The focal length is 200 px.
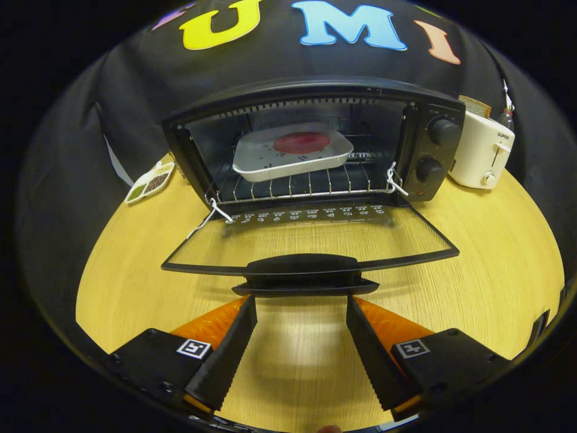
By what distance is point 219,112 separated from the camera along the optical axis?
0.165 meters

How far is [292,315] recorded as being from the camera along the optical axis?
180mm

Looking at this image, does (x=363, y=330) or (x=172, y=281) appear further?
(x=172, y=281)

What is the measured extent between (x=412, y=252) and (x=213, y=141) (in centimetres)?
31.3

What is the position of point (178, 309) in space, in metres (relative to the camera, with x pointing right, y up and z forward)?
(-0.146, -0.134, 0.200)

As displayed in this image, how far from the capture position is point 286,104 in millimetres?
163

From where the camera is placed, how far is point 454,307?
13.8 centimetres

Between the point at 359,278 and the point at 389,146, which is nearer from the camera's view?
the point at 359,278

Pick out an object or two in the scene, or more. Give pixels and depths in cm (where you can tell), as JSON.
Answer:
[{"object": "door handle", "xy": [303, 270], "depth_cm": 14.3}, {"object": "small packet", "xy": [150, 180], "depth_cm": 45.7}, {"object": "tray", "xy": [252, 162]}, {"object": "lowered door", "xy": [309, 237], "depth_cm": 24.9}, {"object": "white toaster", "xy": [481, 151]}, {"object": "toaster oven", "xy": [315, 141]}]

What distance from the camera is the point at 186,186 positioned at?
0.392 m

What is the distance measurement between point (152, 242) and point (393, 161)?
16.28 inches

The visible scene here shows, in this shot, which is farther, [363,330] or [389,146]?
[389,146]

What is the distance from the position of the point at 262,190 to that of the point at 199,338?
0.215 m

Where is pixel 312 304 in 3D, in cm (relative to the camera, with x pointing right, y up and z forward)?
(2.4, -10.4, 18.4)

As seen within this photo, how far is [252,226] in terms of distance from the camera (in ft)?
0.907

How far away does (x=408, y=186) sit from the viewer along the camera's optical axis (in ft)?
0.759

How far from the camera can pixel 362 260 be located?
0.213 m

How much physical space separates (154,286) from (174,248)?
3.13 inches
